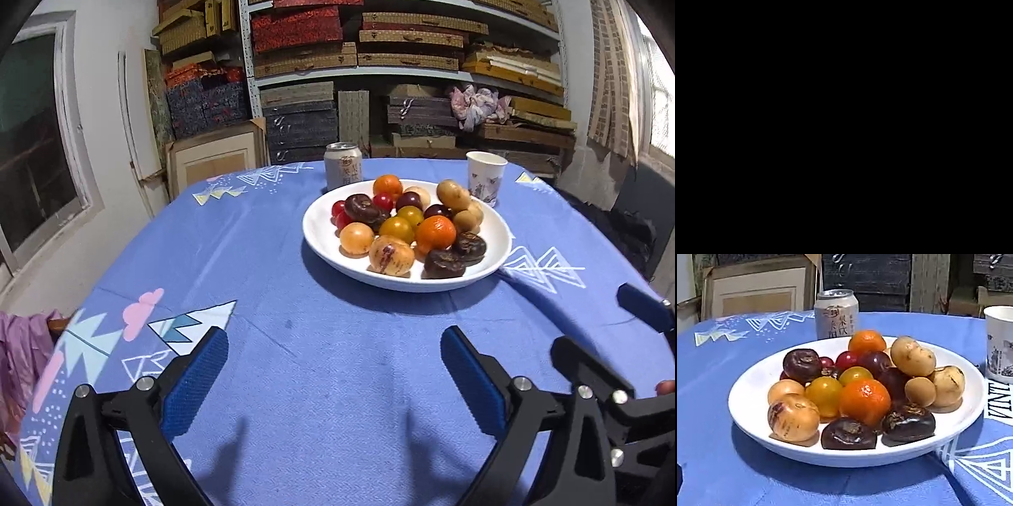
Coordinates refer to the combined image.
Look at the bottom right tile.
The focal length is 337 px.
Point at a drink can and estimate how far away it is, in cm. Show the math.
Location: (836, 314)
Opposite edges: (814, 315), (858, 311)
Size in the image = sqrt((858 - 814)^2 + (315 - 311)^2) = 44 px
True size ≈ 6.2 cm
Distance from the camera = focal length * true size / size in the image = 337 * 6.2 / 44 = 47.5 cm
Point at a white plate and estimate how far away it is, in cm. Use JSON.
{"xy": [747, 397], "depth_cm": 32.6}
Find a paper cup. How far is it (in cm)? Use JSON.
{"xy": [1010, 344], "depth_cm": 36.3}
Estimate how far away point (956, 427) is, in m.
0.252
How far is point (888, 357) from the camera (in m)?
0.364
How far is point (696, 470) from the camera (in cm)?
26.6
